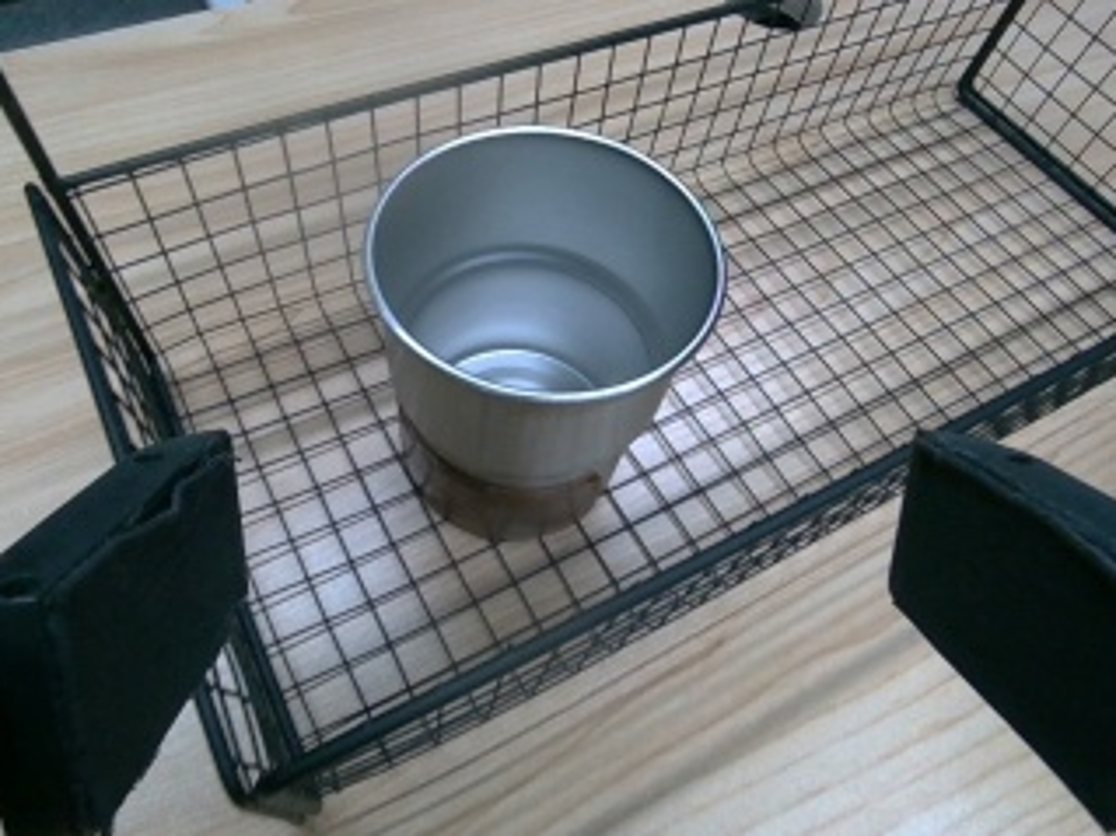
To fit around the silver metal cup, the fingers should spread 7.7 cm.
